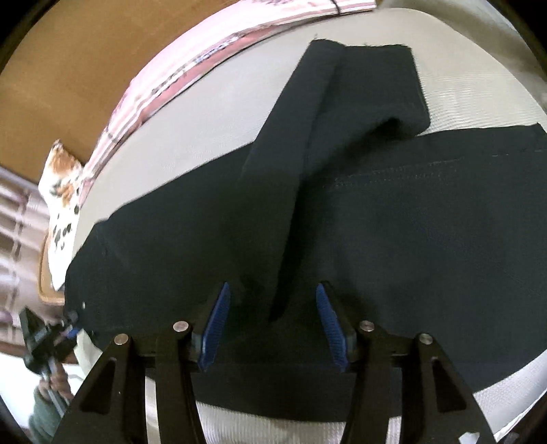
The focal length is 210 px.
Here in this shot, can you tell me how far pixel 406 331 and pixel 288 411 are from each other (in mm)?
92

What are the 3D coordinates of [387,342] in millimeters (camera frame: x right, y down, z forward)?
(44, 42, 63)

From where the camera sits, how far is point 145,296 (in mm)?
188

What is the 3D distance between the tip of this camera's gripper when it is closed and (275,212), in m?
0.052

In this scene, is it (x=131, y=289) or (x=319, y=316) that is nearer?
(x=319, y=316)

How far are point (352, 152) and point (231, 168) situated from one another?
110 mm

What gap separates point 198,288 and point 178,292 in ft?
0.080

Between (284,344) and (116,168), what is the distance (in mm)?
530

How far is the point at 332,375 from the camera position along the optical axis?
103mm

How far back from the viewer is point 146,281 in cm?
19.2

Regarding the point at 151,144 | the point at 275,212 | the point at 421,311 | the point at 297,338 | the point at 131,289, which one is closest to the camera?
the point at 421,311

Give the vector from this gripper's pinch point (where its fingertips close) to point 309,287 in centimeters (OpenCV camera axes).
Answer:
(2.3, -0.1, 0.0)

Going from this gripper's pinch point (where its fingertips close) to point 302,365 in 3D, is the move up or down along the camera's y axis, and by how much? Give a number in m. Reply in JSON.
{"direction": "down", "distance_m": 0.048}

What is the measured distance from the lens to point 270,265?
5.49 inches

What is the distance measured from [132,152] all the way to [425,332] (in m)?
0.540

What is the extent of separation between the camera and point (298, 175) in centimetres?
14.3

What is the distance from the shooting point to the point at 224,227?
17.1cm

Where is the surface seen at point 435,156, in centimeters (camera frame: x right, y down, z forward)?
(11.8, -5.4, 11.1)

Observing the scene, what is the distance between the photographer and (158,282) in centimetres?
18.4

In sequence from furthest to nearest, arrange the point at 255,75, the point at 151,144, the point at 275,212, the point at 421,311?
the point at 151,144, the point at 255,75, the point at 275,212, the point at 421,311

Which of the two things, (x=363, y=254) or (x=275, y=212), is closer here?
(x=363, y=254)

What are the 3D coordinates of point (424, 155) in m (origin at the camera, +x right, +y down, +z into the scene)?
(0.110, -0.055, 0.115)

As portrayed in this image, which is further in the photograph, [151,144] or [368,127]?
[151,144]

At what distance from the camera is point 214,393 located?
127 mm

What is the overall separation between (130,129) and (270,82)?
1.331 feet

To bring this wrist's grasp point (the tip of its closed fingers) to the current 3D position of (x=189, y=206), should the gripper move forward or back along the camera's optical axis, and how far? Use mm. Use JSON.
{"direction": "forward", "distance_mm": 70}

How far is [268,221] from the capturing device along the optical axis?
0.477 feet
